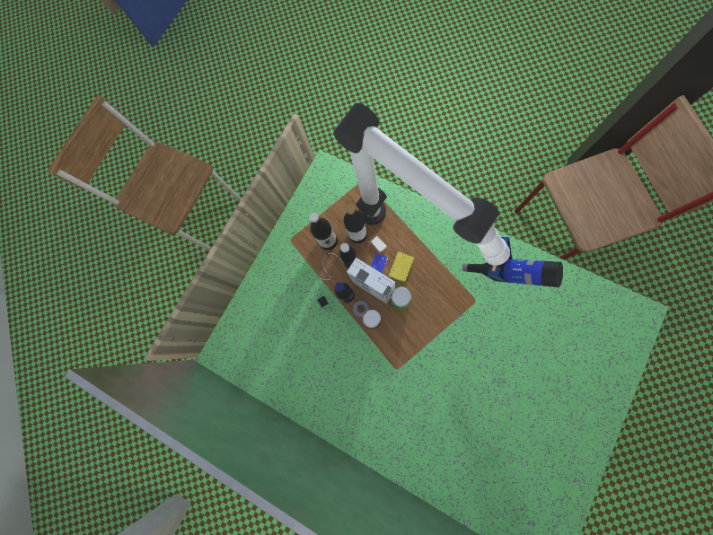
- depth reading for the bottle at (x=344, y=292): 1.3m
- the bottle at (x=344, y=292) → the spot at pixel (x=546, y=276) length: 0.6m
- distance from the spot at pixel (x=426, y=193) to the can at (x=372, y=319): 0.5m
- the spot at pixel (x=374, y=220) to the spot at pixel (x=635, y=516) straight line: 2.0m
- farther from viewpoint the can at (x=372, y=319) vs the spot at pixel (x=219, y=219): The spot at pixel (x=219, y=219)
